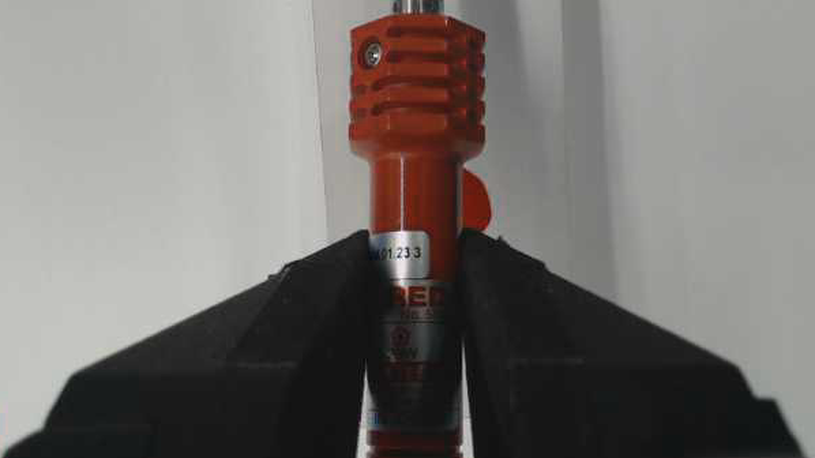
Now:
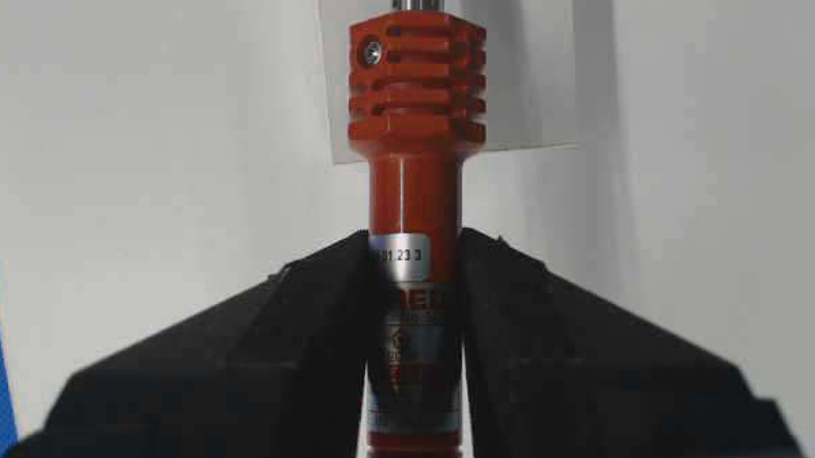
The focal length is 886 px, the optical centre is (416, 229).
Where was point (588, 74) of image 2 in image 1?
hidden
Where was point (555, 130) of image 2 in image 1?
hidden
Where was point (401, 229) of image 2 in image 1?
moved
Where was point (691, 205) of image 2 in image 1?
hidden
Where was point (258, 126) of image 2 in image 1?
hidden
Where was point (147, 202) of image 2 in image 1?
hidden
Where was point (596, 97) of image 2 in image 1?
hidden
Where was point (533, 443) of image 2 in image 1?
on the gripper
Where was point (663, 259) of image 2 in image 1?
out of view
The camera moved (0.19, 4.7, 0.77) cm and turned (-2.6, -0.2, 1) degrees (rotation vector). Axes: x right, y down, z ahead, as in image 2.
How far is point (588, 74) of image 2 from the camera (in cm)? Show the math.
Match in image 1: hidden, so can't triangulate
Depth by eye ~ 21.5 cm
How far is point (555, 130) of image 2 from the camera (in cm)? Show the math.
Match in image 1: hidden, so can't triangulate
Depth by eye ~ 19.9 cm
